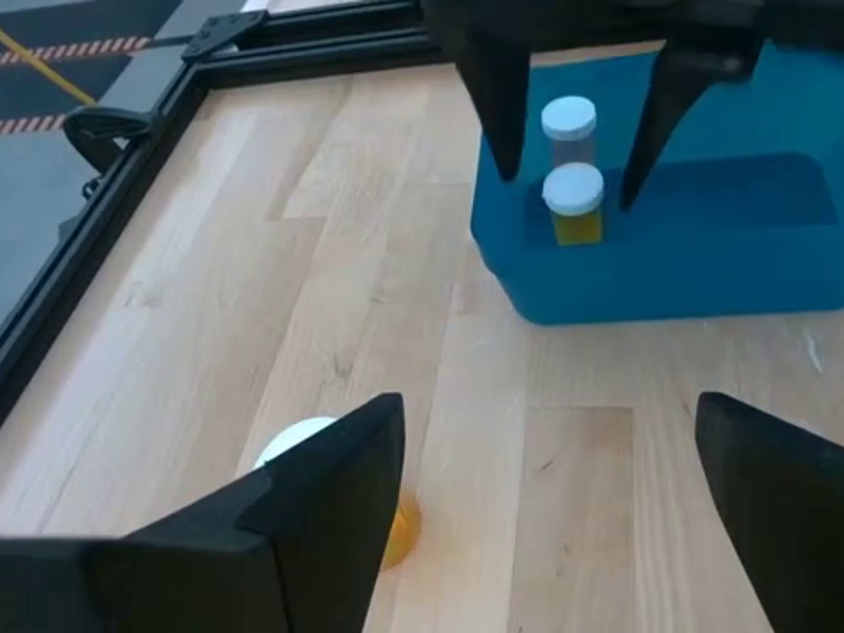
Robot, is the cap @ [574, 183] under 12 inches from your finger tips? (yes/no)
Answer:
yes
L/R offset to the blue bin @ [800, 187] from the tips in inches?
Answer:
right: 5.9 inches
how far is the blue bin off the gripper line vertically in the hand cam
(Unit: inches)
Answer:
up: 0.8 inches
Given the gripper's current pointing direction, how far ahead of the fingertips is the blue bin in inches?
Answer:
around 8.4 inches
